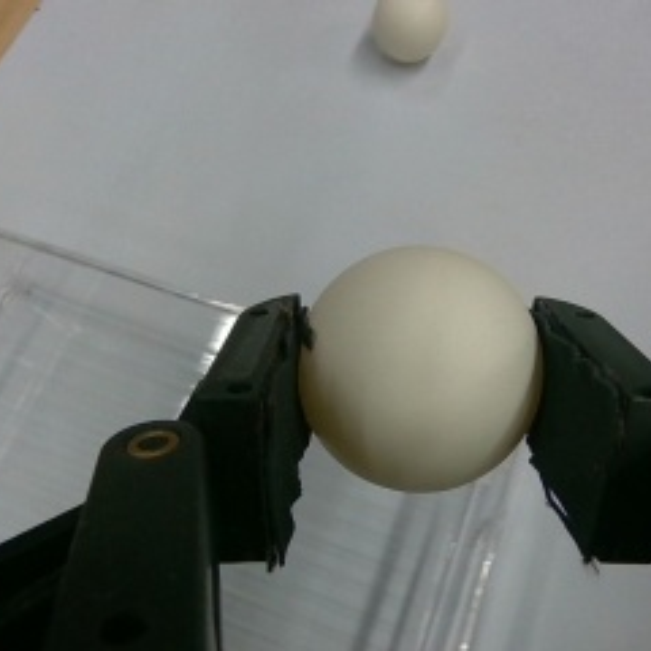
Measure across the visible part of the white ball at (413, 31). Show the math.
True span ≈ 3.7 cm
Opposite edges: (372, 31), (443, 31)
Span in the image = 443 - 372 = 71 px
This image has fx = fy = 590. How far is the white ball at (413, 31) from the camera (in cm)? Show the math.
Depth = focal length * true span / span in the image = 590 * 3.7 / 71 = 30.7 cm
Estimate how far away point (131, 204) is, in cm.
30.3
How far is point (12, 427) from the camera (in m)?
0.270
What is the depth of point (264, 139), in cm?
31.4
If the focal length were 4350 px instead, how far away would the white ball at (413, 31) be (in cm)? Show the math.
Depth = focal length * true span / span in the image = 4350 * 3.7 / 71 = 226.7 cm
